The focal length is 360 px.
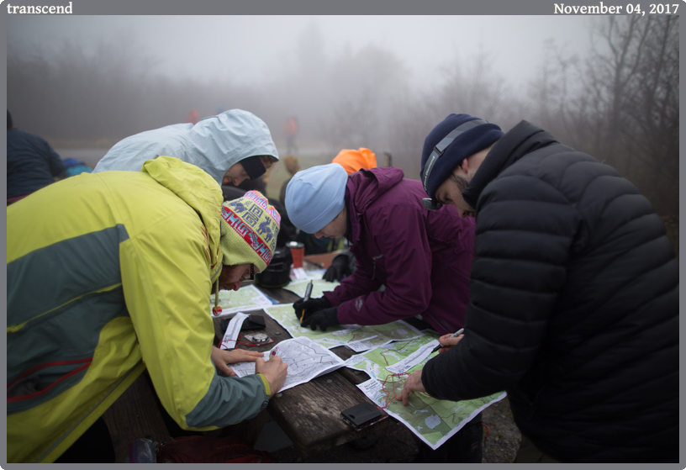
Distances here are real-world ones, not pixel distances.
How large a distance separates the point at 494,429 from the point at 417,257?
1560 millimetres

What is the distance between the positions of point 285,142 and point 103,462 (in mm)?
5323

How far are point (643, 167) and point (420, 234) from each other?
5274mm

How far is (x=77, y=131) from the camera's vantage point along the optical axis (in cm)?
482

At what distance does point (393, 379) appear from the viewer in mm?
1394

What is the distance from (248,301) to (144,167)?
1.24 metres

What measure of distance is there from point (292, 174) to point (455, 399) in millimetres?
4464

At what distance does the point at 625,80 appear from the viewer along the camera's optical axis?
16.8 feet

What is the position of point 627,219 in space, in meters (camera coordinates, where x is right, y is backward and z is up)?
(0.65, -0.83, 0.04)

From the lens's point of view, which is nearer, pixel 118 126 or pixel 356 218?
pixel 356 218

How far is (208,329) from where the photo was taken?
3.42 feet

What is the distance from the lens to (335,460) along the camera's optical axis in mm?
2195

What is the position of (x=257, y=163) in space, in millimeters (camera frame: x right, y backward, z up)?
(-552, -2355, 462)

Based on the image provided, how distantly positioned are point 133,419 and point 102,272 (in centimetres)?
110

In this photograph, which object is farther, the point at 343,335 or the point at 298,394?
the point at 343,335

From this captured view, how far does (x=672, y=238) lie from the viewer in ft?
16.5

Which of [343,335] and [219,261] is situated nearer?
[219,261]

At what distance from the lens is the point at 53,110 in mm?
4637

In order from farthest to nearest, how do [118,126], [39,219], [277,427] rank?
[118,126], [277,427], [39,219]

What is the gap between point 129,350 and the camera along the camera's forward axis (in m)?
1.06

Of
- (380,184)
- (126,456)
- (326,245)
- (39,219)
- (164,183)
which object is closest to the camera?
(39,219)

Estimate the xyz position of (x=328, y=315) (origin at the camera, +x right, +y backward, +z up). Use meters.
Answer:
(-0.07, -1.81, -0.40)

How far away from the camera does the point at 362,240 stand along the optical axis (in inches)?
75.5
